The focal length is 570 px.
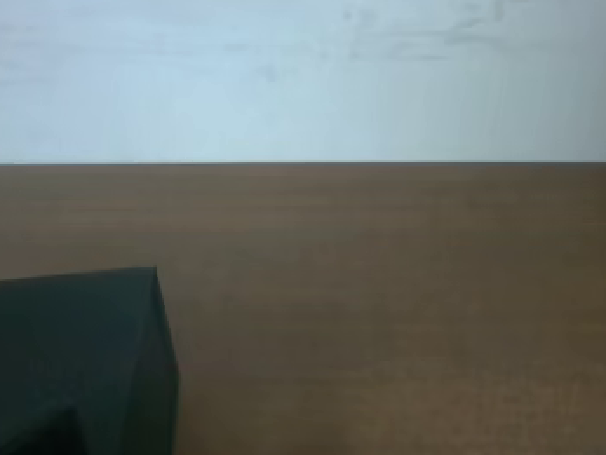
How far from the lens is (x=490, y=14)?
532 mm

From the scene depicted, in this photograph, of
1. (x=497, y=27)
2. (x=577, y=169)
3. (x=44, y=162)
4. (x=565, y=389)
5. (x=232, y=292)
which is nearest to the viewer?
(x=565, y=389)

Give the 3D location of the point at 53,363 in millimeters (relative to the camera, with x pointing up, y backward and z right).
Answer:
(-57, -245, -103)

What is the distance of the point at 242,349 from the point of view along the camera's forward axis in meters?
0.370

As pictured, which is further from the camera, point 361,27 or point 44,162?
point 44,162

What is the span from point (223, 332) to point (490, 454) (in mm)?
186

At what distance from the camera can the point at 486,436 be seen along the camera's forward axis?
29.5 cm

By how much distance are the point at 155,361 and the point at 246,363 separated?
8.5 cm

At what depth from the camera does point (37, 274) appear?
1.509 feet

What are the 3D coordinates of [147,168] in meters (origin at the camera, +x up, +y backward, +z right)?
(0.064, -0.633, -0.168)

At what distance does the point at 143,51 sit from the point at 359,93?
8.72 inches

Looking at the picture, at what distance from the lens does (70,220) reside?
0.534 meters

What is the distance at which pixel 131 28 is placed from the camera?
1.878 ft

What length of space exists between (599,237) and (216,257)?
0.324 m

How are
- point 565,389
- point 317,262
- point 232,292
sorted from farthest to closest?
point 317,262
point 232,292
point 565,389

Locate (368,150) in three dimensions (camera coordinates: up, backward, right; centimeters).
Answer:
(8.4, -61.4, 7.2)

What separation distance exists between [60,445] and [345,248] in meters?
0.387

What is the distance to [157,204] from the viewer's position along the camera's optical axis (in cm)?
55.5

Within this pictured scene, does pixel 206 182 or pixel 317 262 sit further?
pixel 206 182

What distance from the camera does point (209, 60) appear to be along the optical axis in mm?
581

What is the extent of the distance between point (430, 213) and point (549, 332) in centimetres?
17.8

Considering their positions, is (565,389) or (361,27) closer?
(565,389)

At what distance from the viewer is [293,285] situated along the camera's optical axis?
1.409 feet
